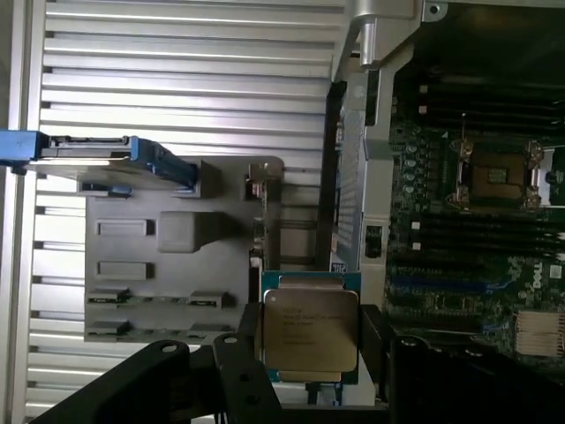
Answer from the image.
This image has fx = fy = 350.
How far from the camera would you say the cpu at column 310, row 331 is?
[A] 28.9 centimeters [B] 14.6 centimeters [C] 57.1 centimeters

B

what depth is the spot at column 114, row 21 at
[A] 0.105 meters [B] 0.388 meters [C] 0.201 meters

B

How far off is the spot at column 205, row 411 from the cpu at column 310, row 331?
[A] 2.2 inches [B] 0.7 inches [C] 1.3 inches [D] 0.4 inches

A

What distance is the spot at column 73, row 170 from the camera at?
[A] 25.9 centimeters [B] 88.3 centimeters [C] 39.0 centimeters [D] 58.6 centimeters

A

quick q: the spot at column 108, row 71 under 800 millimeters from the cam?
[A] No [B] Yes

B

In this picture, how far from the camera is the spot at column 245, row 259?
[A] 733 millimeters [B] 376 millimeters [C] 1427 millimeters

B

